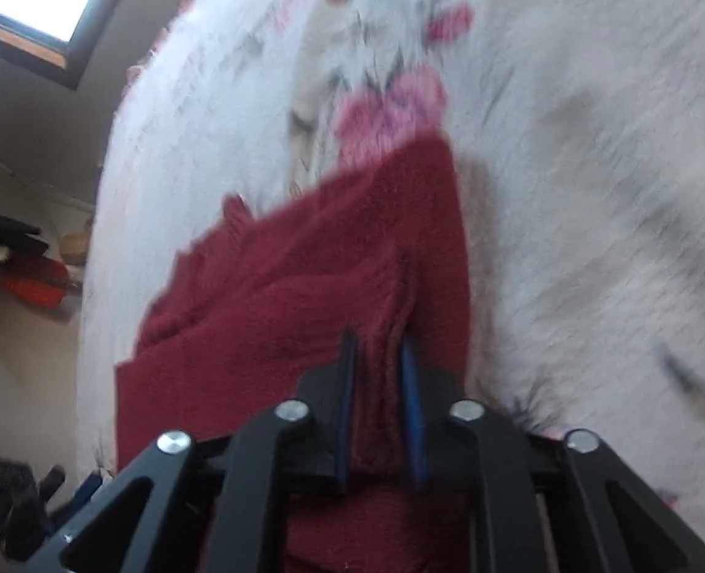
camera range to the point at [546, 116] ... 9 centimeters.
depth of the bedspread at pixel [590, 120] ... 8 centimeters.
